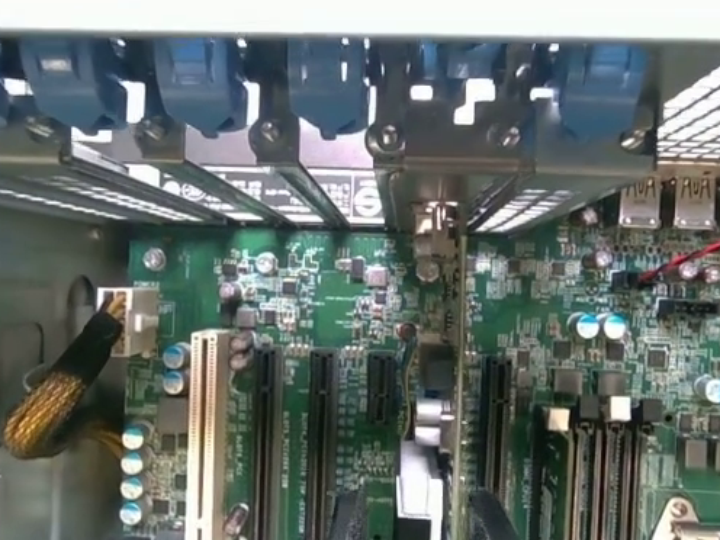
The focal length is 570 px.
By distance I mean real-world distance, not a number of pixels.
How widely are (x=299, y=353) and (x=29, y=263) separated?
91 millimetres

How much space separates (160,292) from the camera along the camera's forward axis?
21.2cm

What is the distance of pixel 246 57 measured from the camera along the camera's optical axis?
94 mm

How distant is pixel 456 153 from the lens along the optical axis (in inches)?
3.88

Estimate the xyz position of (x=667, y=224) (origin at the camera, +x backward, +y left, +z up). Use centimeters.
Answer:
(-19.0, -10.4, 1.5)

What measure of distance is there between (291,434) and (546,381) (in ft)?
0.31

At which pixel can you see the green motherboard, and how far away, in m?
[344, 318], 0.209 m

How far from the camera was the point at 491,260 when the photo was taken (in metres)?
0.21

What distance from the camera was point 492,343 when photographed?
20.5cm

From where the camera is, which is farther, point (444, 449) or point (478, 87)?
point (444, 449)

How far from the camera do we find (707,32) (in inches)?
2.17

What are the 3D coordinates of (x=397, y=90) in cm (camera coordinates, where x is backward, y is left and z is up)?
(-9.8, -0.6, 3.0)

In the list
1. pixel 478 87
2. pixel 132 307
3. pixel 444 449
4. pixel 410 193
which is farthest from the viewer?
pixel 132 307

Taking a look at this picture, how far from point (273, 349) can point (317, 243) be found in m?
0.04

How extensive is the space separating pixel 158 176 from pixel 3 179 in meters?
0.03

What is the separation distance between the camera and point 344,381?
0.21 metres

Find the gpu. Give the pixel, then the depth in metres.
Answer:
(436, 389), 0.153 metres

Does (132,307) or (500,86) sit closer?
(500,86)

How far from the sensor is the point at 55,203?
0.15 meters
